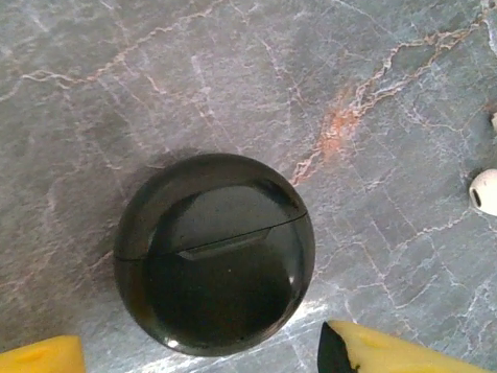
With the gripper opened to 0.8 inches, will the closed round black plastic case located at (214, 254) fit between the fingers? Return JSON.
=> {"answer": false}
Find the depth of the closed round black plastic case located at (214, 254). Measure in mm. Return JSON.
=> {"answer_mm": 87}
